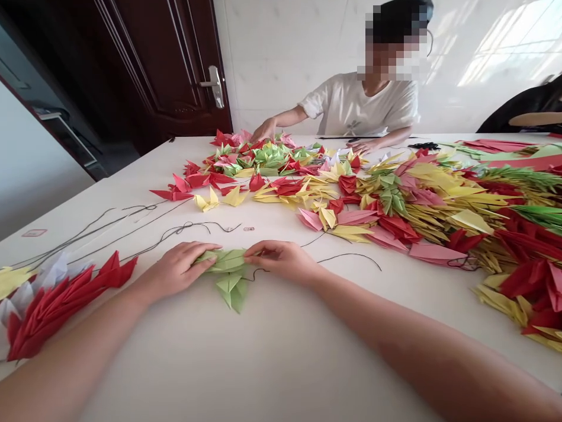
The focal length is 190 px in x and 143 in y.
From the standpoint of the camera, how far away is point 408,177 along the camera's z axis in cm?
44.3

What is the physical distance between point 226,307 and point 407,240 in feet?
1.109

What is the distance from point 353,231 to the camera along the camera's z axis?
36.8cm

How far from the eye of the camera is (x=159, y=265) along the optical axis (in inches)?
9.82

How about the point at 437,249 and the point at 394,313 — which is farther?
the point at 437,249

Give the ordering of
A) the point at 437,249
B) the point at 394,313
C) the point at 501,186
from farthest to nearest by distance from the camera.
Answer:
the point at 501,186
the point at 437,249
the point at 394,313

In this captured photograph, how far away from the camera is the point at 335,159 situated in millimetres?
616

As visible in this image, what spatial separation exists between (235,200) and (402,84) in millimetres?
1015

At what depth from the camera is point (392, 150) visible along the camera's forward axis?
2.756 ft

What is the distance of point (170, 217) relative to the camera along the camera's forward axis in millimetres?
406

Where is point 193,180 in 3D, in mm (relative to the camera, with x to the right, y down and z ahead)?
(-240, -108, 490)

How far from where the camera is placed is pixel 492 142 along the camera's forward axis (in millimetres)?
908

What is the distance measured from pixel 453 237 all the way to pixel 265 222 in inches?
13.17

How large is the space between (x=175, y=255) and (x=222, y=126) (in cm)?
181.6

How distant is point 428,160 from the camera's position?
45.3 centimetres

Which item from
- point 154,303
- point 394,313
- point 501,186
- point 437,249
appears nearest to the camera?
point 394,313

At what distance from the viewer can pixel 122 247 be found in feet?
1.064

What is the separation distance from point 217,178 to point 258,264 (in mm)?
385

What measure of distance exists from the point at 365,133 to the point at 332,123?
0.191m

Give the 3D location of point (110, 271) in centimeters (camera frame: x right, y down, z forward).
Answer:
(-26.2, 12.3, 26.3)

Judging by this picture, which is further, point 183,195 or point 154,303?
point 183,195

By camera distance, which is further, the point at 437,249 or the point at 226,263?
the point at 437,249

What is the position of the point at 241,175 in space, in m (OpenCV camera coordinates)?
(-0.122, -0.143, 0.562)
